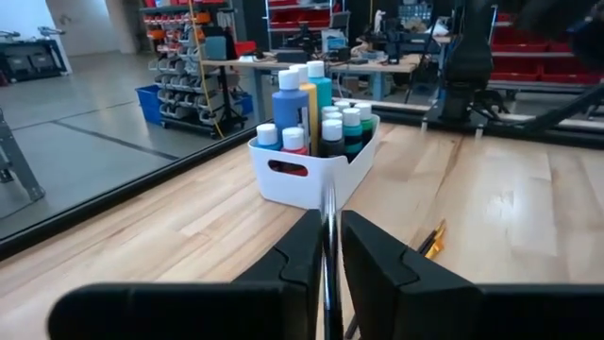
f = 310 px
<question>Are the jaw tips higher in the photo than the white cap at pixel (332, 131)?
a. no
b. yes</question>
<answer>a</answer>
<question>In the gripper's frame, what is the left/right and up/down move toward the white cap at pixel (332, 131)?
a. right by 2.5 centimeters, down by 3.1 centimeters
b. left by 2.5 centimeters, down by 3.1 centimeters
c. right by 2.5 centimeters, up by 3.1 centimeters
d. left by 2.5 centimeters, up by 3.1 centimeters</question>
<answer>a</answer>
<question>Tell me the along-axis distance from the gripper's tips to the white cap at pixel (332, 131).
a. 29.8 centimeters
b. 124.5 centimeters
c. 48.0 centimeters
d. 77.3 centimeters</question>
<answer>a</answer>
